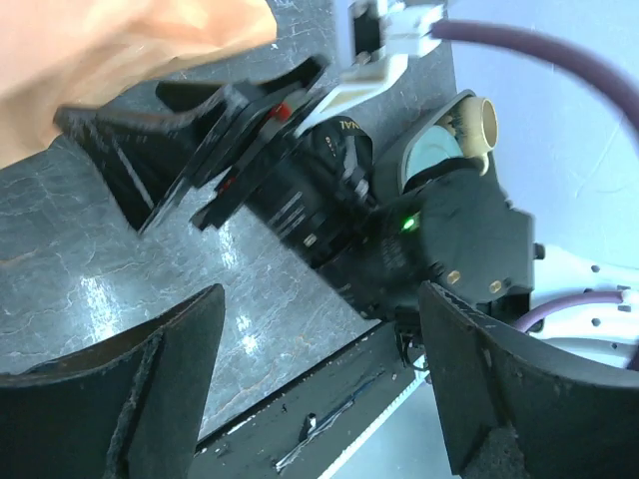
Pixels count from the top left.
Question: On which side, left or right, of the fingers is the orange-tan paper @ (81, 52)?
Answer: Left, I think.

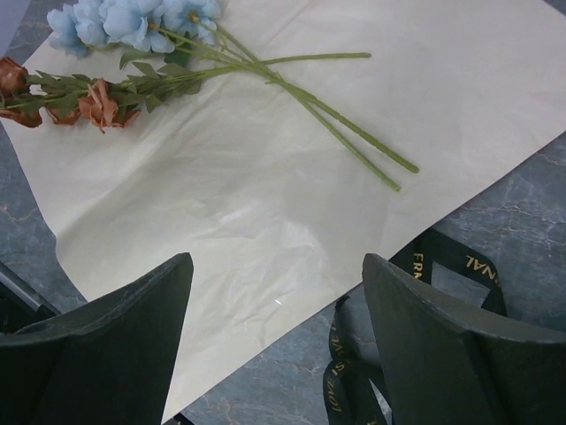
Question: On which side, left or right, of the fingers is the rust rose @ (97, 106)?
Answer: Left, I think.

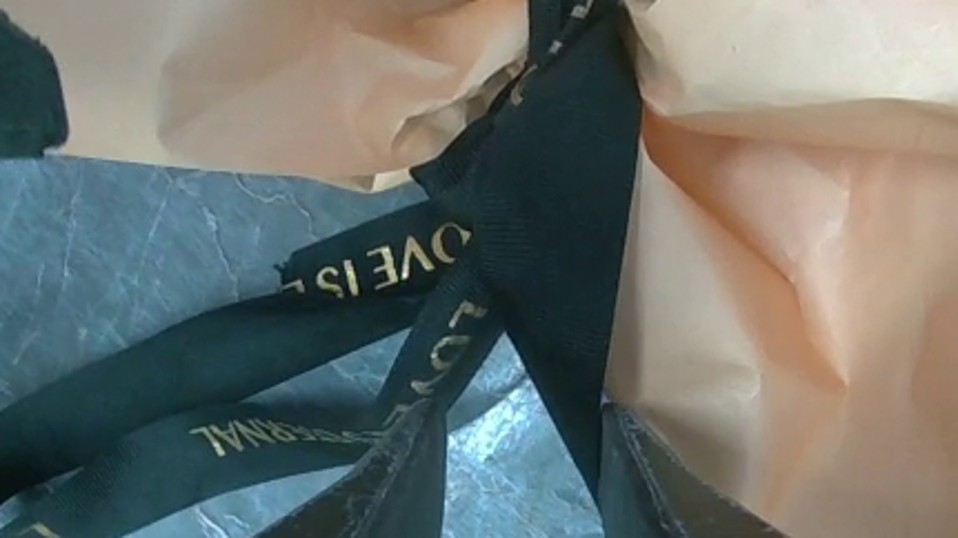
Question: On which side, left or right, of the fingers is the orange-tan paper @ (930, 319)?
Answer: Right, I think.

